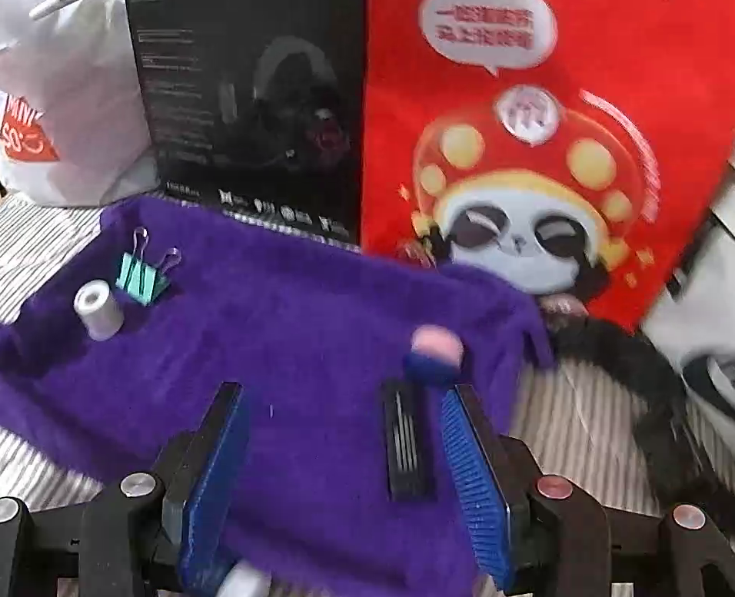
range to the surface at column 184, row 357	12.0 inches.
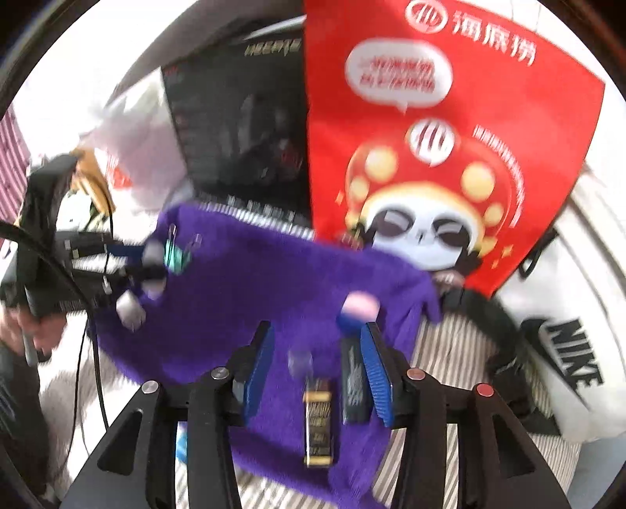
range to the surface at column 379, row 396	3.0 inches.
